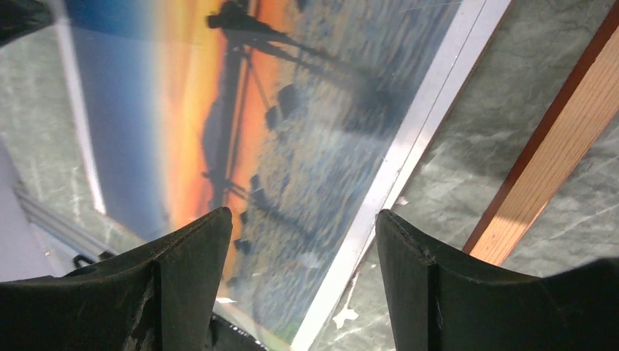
- distance from camera to the surface at column 309, row 213? Tell me briefly.
- Roughly 224 mm from the viewpoint.
- Compare the depth of the surface at column 285, row 43 and the surface at column 76, row 249. Which is farther? Answer in a sentence.
- It would be the surface at column 76, row 249.
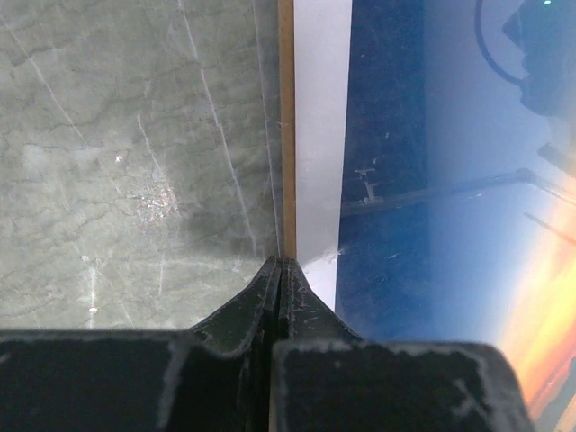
- distance from camera to the surface at column 171, row 254? Tell me briefly.
- Roughly 147 mm from the viewpoint.
- Compare the depth of the surface at column 8, row 69 and the surface at column 212, row 302. Which is farther? Answer in a sentence.
- It would be the surface at column 212, row 302.
